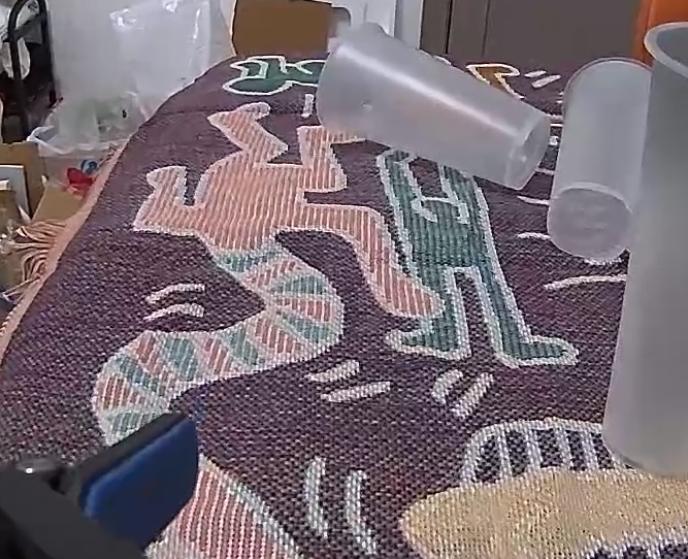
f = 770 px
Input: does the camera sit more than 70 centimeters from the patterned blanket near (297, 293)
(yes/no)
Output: No.
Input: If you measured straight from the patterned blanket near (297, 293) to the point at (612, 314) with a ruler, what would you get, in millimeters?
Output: 168
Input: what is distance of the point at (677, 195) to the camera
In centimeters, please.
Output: 23.1
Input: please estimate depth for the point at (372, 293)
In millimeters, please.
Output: 407
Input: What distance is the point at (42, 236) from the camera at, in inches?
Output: 18.2
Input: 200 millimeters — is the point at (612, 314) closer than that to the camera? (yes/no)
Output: No.
